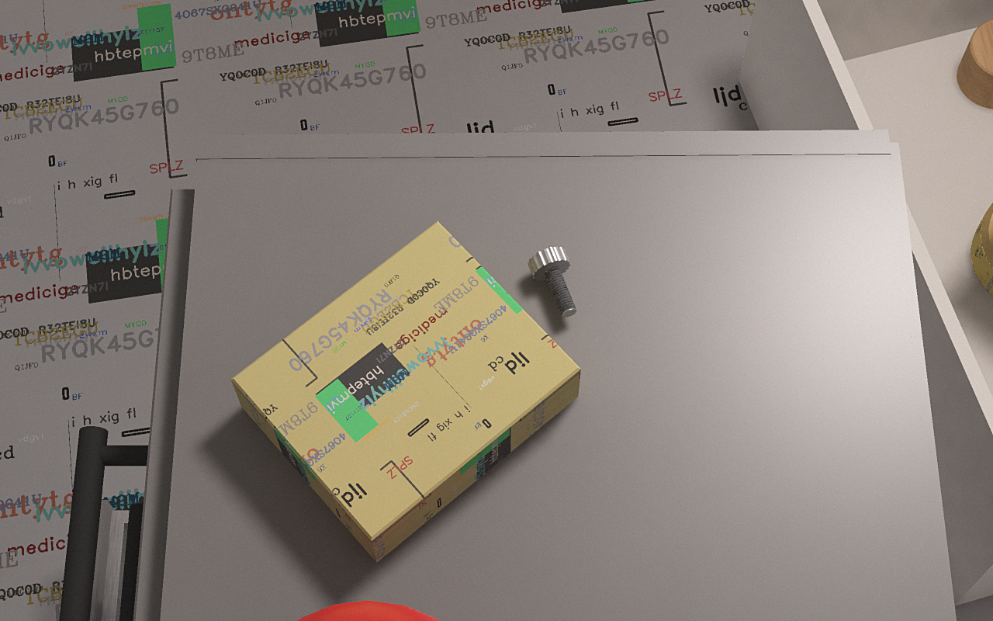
Tell me the depth offset from the bolt located at (x=552, y=272) to the point at (x=725, y=126). In millimetres, please. No need to be exact. Answer in a sentence.
That's about 587 mm.

distance from the box located at (x=407, y=389) to the bolt located at (x=552, y=272)? In millimetres, please. No need to be exact. Tell me briefly.
Roughly 74 mm in a straight line.

What distance is the box located at (x=407, y=389) from the camera at? In millimetres, please. No need to be exact. Answer in a sentence.
The camera is 563 mm from the box located at (x=407, y=389).

